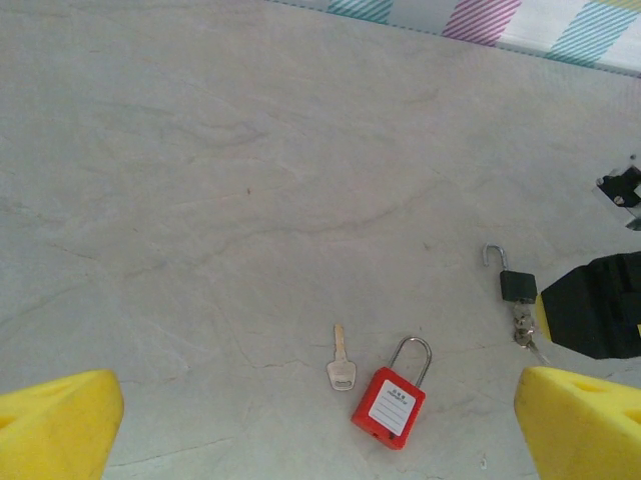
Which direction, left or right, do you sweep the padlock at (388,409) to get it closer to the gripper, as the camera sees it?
Left
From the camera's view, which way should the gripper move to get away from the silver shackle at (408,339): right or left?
Left
